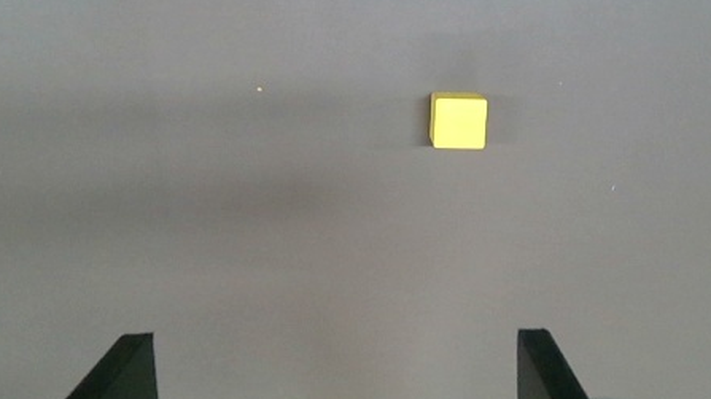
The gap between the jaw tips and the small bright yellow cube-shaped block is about 45 centimetres.
